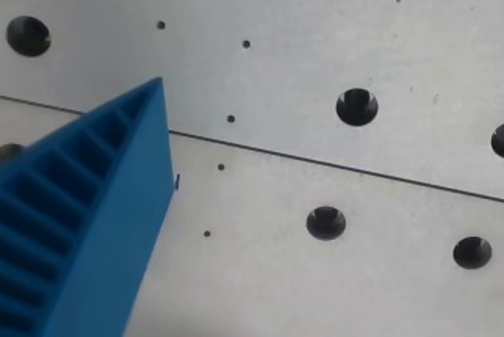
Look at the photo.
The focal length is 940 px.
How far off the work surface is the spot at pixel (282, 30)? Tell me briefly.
Relative to the work surface, the height of the spot at pixel (282, 30) is 0.0 cm.
